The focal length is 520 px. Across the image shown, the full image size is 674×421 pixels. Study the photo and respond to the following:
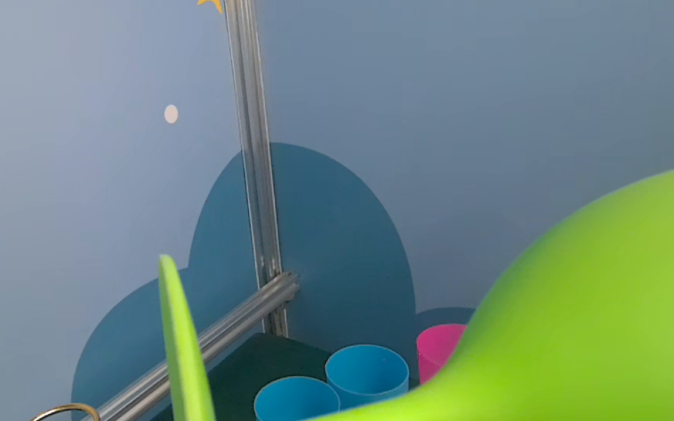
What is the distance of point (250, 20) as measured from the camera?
79.7 cm

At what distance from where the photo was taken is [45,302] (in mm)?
558

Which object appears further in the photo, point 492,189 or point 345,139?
point 345,139

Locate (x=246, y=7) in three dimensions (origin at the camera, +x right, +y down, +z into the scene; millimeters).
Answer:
(-143, -287, 790)

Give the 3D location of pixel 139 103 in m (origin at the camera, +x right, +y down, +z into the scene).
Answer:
(-0.265, -0.131, 0.654)

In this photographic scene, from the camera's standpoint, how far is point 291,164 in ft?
2.811

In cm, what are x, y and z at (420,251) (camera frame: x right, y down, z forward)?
(11.1, 5.9, 80.3)

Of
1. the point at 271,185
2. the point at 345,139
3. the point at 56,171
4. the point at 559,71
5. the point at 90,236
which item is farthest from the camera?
the point at 271,185

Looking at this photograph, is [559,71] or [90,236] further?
[559,71]

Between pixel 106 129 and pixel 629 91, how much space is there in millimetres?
584

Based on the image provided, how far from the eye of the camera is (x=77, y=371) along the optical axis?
60.8 centimetres

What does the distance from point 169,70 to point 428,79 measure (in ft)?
1.134

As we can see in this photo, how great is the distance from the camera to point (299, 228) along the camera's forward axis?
2.928 ft

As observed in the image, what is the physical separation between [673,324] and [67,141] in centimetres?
59.9

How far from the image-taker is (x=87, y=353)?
2.036ft

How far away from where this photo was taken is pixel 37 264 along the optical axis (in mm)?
543

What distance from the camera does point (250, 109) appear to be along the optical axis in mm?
835

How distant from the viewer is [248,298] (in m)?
0.873

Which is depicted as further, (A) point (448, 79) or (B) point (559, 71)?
(A) point (448, 79)

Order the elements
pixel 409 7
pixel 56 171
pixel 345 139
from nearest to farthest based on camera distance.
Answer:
pixel 56 171
pixel 409 7
pixel 345 139

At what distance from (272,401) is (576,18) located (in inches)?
19.50

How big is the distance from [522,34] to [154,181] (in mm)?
480

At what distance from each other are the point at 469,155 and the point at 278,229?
33.9cm
